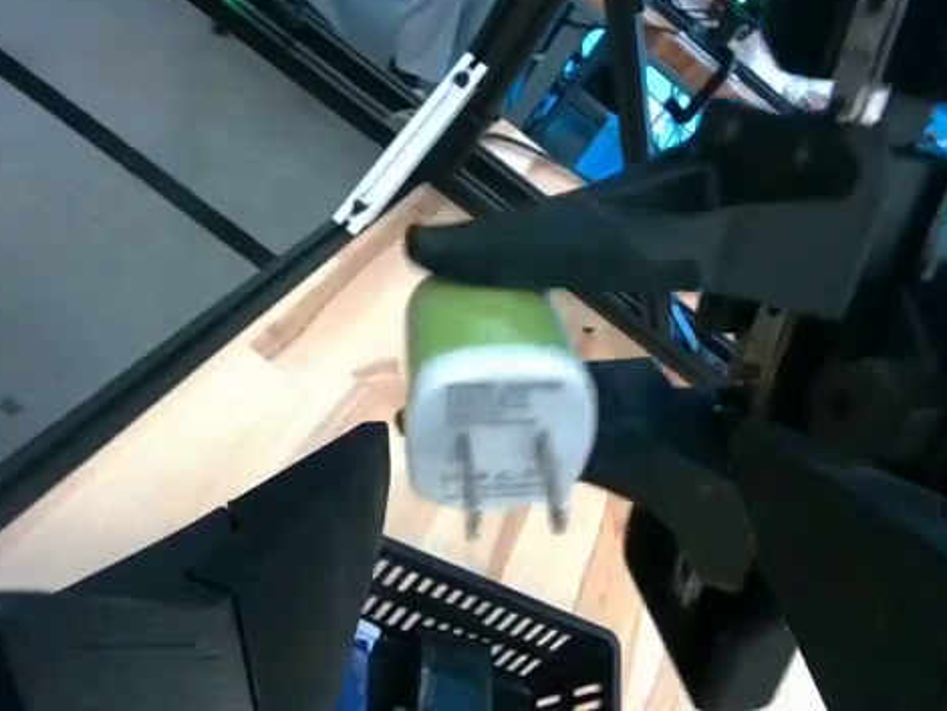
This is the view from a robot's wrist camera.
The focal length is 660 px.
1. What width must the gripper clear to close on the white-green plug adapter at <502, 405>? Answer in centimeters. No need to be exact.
3
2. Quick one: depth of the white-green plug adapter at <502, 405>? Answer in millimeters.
100
